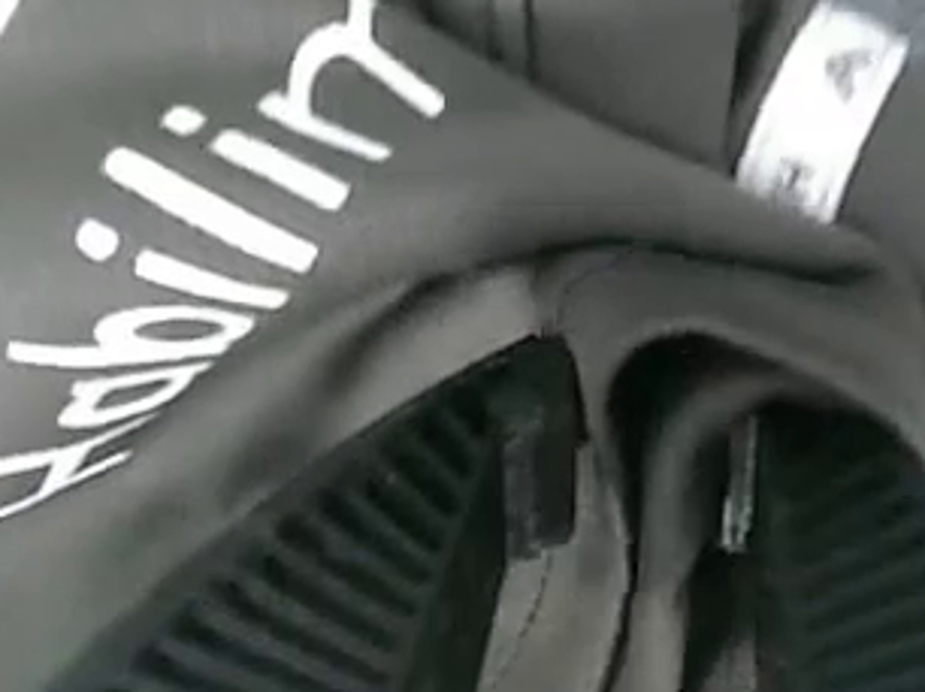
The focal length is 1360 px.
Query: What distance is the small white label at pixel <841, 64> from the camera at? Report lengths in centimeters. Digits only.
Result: 13.5
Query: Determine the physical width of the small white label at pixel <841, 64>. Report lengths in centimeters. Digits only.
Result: 1.1
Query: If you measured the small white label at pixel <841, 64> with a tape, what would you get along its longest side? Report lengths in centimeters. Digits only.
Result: 2.1
